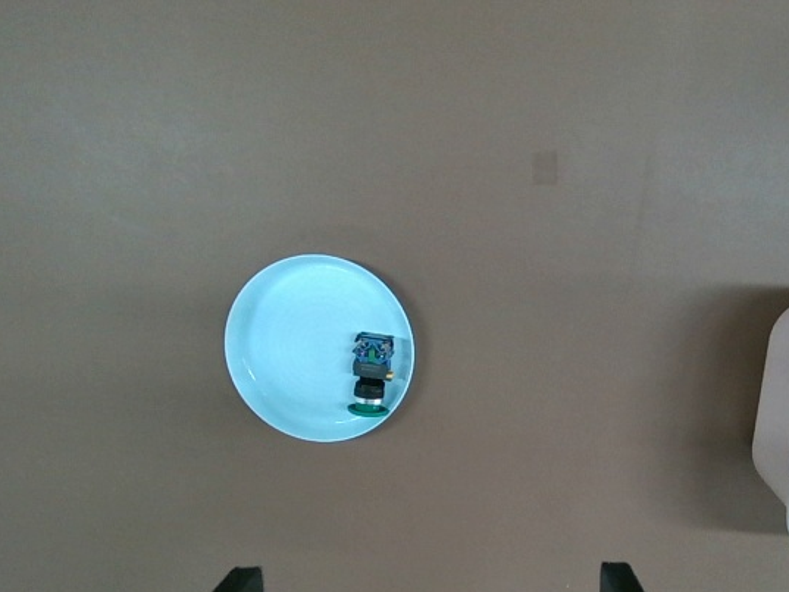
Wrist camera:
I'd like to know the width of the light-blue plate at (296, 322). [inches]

7.2 in

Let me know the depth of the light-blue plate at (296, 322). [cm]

56.0 cm

